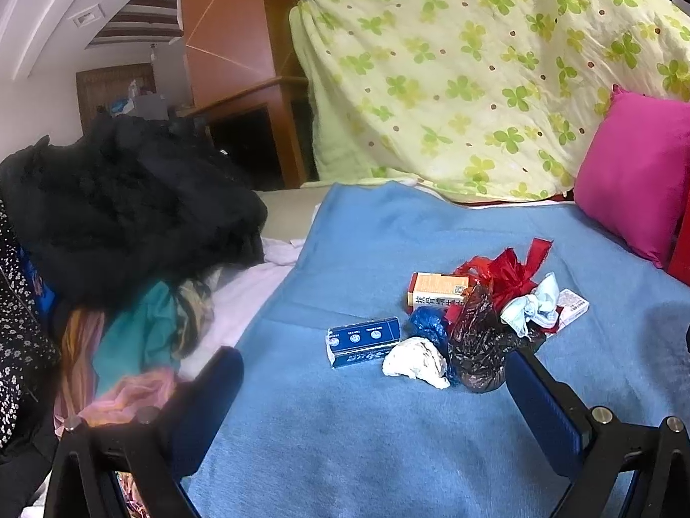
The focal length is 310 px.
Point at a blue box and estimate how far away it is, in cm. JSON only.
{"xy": [366, 341], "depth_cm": 34.0}
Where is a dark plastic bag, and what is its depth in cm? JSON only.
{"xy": [479, 341], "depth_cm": 29.6}
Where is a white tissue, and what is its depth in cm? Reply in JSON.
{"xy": [416, 359], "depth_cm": 31.7}
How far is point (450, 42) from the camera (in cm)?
83.8
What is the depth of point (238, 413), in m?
0.319
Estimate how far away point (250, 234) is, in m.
0.702
